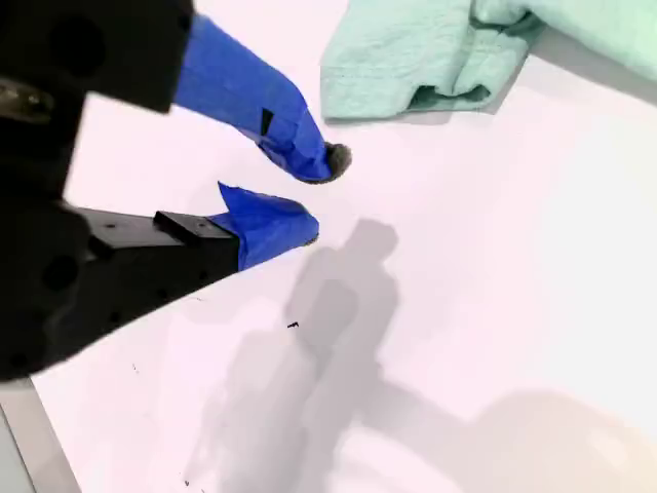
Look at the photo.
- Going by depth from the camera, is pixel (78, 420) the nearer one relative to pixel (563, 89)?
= No.
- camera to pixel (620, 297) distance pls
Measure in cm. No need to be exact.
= 8
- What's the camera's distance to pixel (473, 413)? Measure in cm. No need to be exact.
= 9
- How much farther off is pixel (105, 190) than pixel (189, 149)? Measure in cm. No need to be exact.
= 4
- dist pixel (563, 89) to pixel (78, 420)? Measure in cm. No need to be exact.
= 25
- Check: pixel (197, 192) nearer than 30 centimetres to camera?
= Yes.
